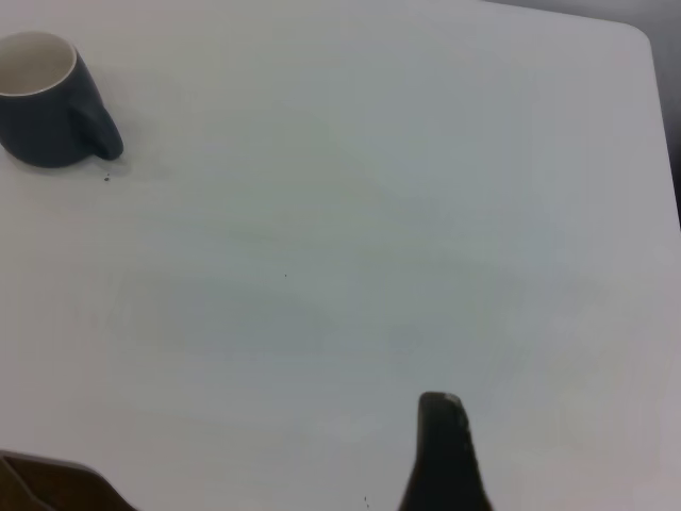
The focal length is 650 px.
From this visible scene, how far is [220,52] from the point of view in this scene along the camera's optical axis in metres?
0.669

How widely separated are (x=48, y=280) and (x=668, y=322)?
0.504 meters

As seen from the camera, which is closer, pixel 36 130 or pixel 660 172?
pixel 36 130

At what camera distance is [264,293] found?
52.8 cm

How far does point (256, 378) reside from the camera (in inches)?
19.27

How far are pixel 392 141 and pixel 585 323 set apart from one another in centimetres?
24.1

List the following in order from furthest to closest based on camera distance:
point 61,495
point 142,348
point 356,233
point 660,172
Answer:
1. point 660,172
2. point 356,233
3. point 142,348
4. point 61,495

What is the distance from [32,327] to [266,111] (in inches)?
11.35

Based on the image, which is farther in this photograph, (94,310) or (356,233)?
(356,233)

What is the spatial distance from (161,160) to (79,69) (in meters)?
0.100

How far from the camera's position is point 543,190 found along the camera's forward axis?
60.0cm

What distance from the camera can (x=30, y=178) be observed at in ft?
1.881

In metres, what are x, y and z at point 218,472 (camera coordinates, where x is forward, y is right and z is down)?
(0.453, -0.081, 0.147)

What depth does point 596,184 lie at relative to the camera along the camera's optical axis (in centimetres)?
60.8

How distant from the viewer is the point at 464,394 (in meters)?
0.493

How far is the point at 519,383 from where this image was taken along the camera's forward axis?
0.500 metres

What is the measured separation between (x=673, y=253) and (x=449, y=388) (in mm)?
244

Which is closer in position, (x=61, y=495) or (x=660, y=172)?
(x=61, y=495)

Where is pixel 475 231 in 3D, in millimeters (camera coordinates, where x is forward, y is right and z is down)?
(572, 124, -26)

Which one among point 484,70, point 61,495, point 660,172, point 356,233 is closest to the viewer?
point 61,495

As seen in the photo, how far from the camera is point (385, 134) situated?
2.050 ft

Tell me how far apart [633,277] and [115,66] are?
1.721 feet

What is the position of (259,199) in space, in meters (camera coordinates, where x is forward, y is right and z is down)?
(0.576, -0.067, -0.055)
